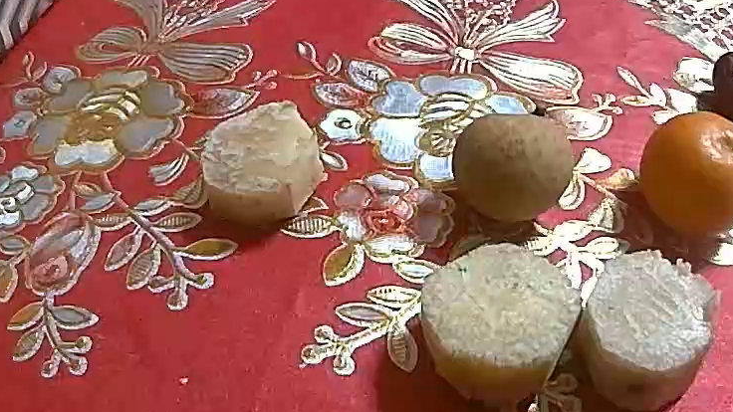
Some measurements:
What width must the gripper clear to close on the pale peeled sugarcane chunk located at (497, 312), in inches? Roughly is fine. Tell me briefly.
Just about 1 in.
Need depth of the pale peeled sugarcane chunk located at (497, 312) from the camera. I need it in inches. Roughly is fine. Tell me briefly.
About 4 in from the camera.
